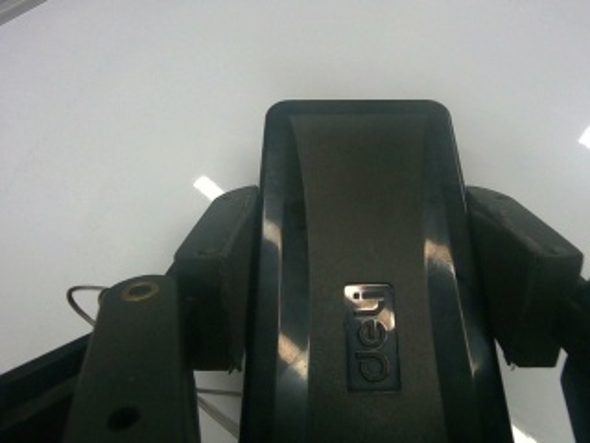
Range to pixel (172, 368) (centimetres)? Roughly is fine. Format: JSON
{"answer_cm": 5}

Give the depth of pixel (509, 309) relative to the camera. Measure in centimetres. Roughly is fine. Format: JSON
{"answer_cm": 7}

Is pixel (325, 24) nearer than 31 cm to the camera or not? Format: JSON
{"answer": true}

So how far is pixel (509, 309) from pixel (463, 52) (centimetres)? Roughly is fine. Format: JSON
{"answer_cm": 13}

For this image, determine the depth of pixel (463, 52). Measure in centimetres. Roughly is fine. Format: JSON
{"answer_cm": 17}

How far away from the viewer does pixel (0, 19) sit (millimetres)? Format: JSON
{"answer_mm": 179}

